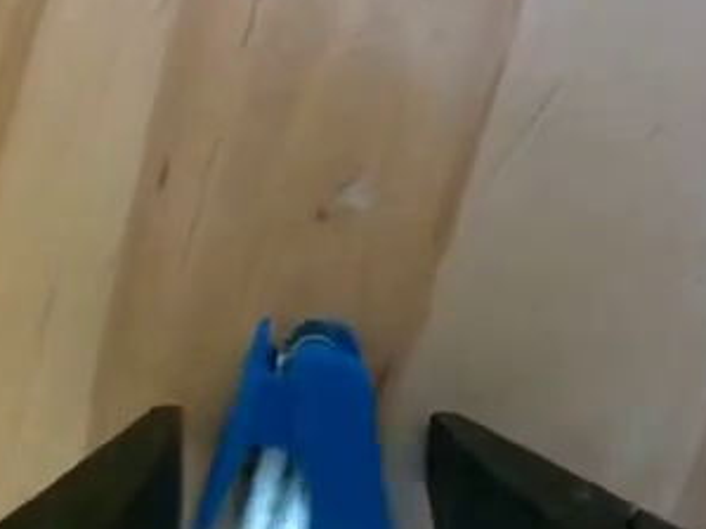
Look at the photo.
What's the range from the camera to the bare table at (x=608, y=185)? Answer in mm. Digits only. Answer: 113
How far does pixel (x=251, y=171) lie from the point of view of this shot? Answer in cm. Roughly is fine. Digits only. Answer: 11
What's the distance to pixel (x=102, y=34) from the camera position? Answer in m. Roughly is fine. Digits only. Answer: 0.10
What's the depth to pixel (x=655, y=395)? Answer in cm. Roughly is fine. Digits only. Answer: 12
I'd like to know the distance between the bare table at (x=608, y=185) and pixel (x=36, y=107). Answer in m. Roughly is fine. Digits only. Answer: 0.08
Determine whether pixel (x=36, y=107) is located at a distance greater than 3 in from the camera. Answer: Yes.
